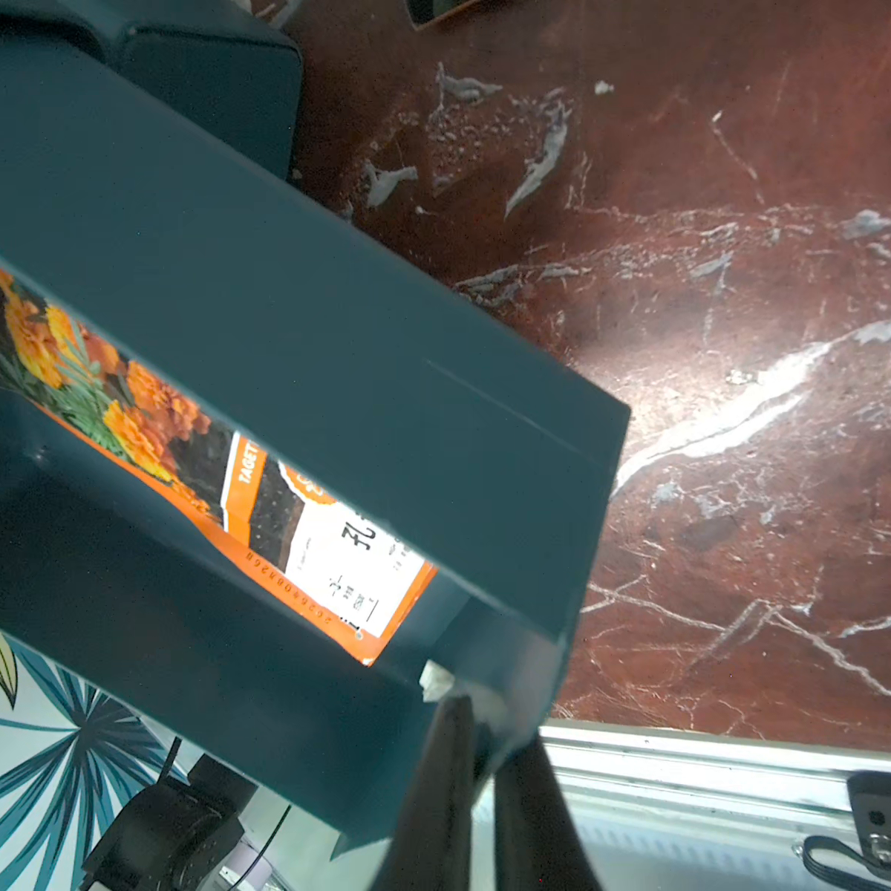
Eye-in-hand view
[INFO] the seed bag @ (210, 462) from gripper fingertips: 5 inches
